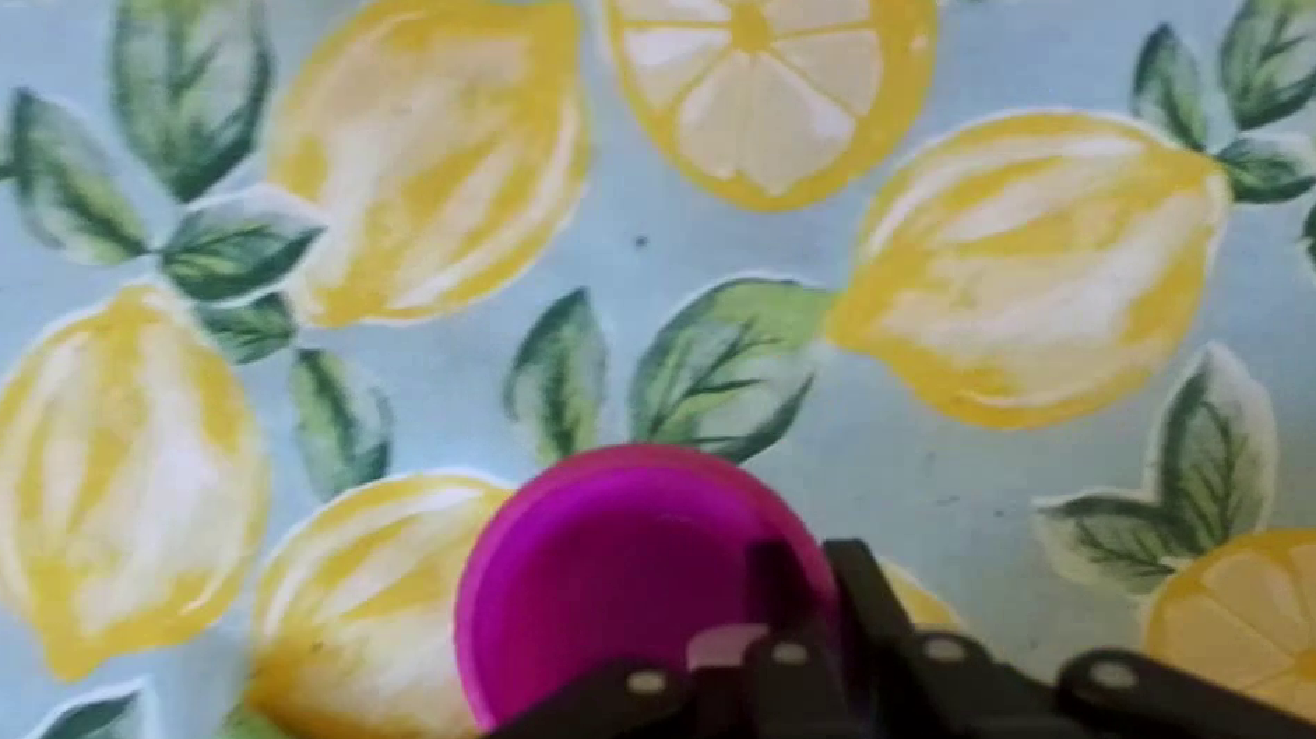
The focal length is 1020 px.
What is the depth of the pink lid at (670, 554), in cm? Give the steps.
Real size: about 5.8 cm
Edges: (454, 615), (800, 519)
Size in the image = sqrt((800 - 454)^2 + (615 - 519)^2) = 359 px
Depth = focal length * real size / size in the image = 1020 * 5.8 / 359 = 16.5 cm
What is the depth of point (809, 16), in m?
0.227
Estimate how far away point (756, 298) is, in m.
0.233
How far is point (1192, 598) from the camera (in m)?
0.238
